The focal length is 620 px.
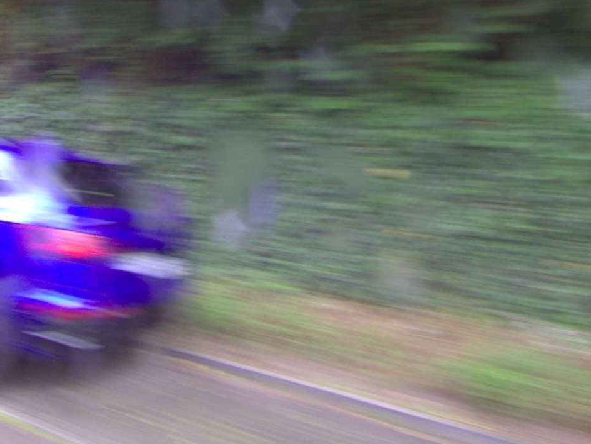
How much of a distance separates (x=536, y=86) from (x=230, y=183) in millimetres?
2982

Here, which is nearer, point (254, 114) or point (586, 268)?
point (586, 268)

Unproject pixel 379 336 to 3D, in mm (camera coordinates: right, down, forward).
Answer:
(656, 897, 5290)

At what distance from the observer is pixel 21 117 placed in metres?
7.66

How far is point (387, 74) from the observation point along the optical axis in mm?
6230

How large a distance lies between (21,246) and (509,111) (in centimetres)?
425

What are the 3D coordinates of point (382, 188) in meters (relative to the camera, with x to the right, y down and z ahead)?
(0.79, -0.30, 6.10)

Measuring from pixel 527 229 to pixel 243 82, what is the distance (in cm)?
327

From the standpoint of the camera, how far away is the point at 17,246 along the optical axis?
3.49m

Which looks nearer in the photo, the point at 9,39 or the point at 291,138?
the point at 291,138

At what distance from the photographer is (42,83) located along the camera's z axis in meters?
8.06

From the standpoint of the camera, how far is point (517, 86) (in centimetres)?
594

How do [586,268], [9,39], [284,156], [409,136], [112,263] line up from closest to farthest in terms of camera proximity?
[112,263], [586,268], [409,136], [284,156], [9,39]

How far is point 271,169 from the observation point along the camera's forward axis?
6.52 m

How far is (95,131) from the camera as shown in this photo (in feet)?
23.9

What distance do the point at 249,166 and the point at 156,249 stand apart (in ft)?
8.18

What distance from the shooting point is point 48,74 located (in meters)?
9.01

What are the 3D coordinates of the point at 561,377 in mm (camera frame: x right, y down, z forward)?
(1846, 1056, 4871)

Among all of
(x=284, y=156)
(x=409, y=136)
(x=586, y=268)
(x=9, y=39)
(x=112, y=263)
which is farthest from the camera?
(x=9, y=39)

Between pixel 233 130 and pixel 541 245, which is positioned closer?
pixel 541 245

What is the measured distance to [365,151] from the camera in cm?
617

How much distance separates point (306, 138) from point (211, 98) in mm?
1263

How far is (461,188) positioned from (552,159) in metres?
0.72
